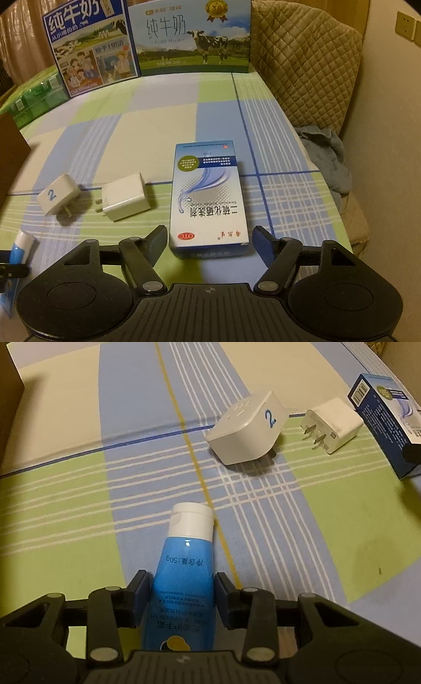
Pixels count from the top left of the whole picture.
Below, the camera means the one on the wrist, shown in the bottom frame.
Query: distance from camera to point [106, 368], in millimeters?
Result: around 246 mm
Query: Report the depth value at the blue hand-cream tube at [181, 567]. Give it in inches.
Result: around 5.5 in
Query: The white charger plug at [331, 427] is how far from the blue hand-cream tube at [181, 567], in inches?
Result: around 6.9 in
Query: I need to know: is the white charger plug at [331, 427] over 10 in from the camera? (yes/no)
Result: no
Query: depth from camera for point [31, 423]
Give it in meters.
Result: around 0.207 m
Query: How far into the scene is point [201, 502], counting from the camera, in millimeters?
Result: around 194 mm
